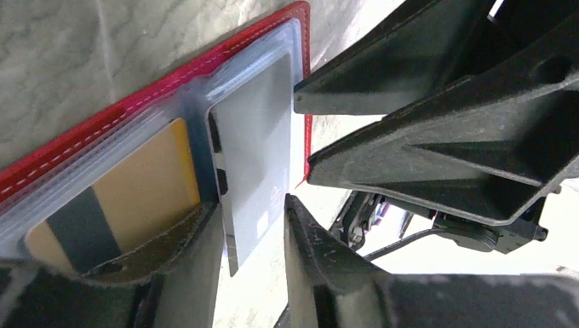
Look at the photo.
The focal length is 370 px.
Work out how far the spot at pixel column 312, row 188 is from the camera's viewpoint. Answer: 26.1 cm.
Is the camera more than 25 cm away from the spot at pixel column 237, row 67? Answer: No.
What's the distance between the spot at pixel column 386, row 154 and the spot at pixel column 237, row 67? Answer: 6.1 cm.
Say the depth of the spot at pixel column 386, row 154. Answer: 13.0 cm.
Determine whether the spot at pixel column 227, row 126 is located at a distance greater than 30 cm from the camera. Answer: No.
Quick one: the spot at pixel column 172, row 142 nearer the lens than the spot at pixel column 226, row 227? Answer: Yes.
